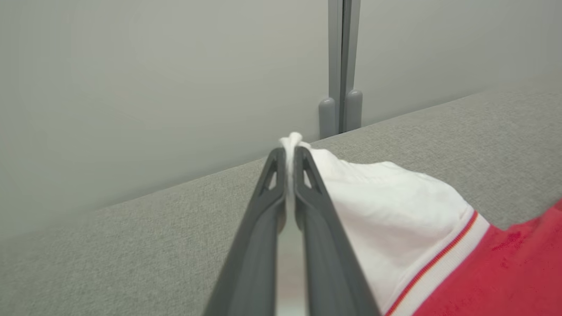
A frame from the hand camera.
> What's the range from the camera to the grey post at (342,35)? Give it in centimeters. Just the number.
46.4
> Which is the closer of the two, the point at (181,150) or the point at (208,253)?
point at (208,253)
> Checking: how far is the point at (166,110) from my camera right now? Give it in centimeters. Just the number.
49.4
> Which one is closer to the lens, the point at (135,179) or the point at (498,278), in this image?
point at (498,278)
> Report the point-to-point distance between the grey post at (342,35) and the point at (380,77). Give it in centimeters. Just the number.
14.5
